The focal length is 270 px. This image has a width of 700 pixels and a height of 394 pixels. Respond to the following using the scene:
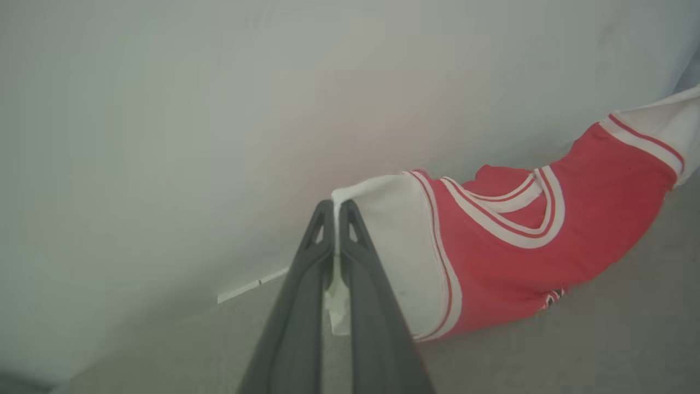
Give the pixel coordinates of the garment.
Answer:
(520, 262)

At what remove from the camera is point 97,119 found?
31.4 centimetres

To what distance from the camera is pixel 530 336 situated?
232mm

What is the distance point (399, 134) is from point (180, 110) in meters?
0.321

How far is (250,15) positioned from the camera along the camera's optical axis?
0.307 m

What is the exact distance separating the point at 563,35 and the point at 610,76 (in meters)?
0.187

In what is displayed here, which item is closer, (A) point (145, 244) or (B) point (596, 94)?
(A) point (145, 244)

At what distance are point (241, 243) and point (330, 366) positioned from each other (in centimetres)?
30.5

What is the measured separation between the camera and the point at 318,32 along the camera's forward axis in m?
0.336

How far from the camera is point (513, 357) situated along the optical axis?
221 millimetres

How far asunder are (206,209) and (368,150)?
28.0 centimetres

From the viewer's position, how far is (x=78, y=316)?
473 mm

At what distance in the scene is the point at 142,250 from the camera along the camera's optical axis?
434mm

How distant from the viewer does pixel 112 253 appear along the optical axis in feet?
1.379

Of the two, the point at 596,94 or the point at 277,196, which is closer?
the point at 277,196

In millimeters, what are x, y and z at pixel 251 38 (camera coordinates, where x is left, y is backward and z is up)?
(118, -319, 181)

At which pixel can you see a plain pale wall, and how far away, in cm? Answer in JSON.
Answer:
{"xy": [219, 110], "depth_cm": 35.0}

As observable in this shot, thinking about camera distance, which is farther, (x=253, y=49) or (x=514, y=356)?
(x=253, y=49)

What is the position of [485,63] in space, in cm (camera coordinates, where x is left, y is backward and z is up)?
(-22.0, -42.6, 20.1)
